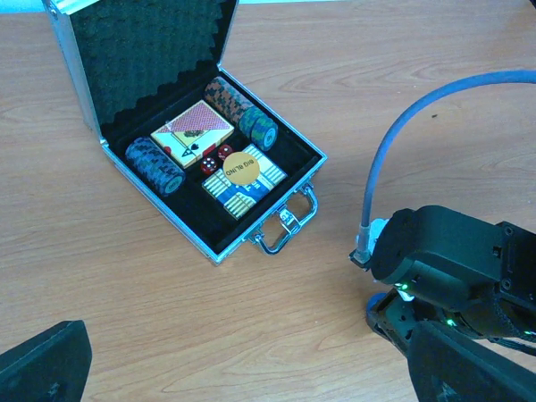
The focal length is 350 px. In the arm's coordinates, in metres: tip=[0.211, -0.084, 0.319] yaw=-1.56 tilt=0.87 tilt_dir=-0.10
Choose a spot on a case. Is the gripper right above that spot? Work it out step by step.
Case: pixel (144, 58)
Spot straight below the gripper: (211, 366)
Gap right in the picture ≈ -0.091 m
Gap up in the picture ≈ 0.303 m
Picture right, in the arm's axes = (cos(yaw), sin(yaw)) = (cos(-1.56), sin(-1.56)) = (0.011, -1.000)
Picture up, in the arm's axes = (-sin(yaw), cos(yaw)) = (1.000, 0.011)
Move = gap right × picture right + gap up × picture up = -0.091 × (0.011, -1.000) + 0.303 × (1.000, 0.011) = (0.302, 0.094) m
New position = tip + move = (0.211, -0.084) + (0.302, 0.094) = (0.513, 0.010) m
Distance to move = √(0.302² + 0.094²) = 0.316 m
Lined up (within 0.02 m)? 0.316 ≥ 0.02, so no
